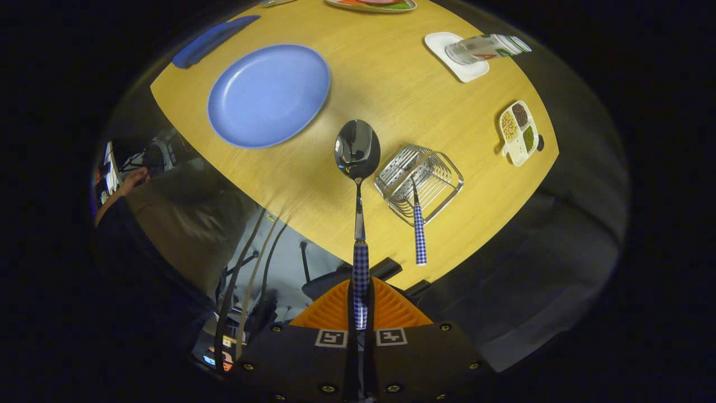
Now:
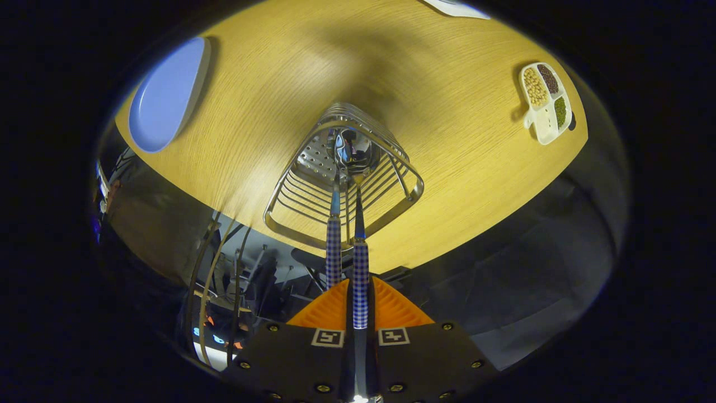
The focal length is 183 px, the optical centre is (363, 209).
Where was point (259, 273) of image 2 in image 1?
[258, 311]
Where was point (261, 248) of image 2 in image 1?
[260, 287]
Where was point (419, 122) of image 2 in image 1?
[443, 159]
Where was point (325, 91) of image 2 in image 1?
[397, 136]
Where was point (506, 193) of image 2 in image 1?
[497, 207]
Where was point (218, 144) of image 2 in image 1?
[312, 156]
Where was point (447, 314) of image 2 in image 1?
[463, 329]
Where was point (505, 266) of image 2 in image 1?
[507, 277]
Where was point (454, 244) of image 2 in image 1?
[464, 255]
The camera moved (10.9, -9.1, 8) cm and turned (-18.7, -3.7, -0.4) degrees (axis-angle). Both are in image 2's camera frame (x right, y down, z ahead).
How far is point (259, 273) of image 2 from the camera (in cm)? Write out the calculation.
Same point in image 1: (258, 311)
Lens distortion: too large to triangulate
Estimated depth ~ 123.2 cm
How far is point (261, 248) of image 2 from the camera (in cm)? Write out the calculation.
Same point in image 1: (260, 287)
Lens distortion: too large to triangulate
Estimated depth ~ 142.1 cm
